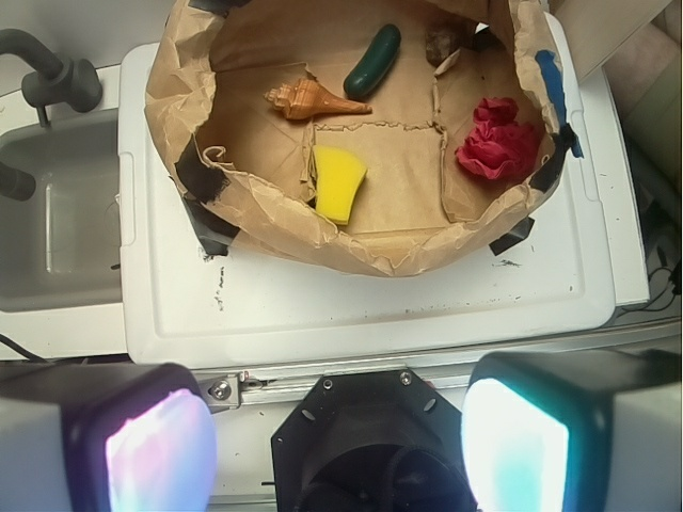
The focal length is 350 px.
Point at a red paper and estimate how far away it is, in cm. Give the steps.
Location: (498, 146)
Endpoints: (485, 179), (518, 107)
Apparent size = sqrt((518 - 485)^2 + (179 - 107)^2) = 79 px
Physical size: about 5.8 cm
Distance = focal length * physical size / apparent size = 350 * 5.8 / 79 = 25.7 cm
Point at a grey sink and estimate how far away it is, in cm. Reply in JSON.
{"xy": [53, 214], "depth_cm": 37.6}
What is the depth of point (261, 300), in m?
0.288
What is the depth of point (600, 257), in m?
0.275
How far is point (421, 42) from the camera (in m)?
0.297
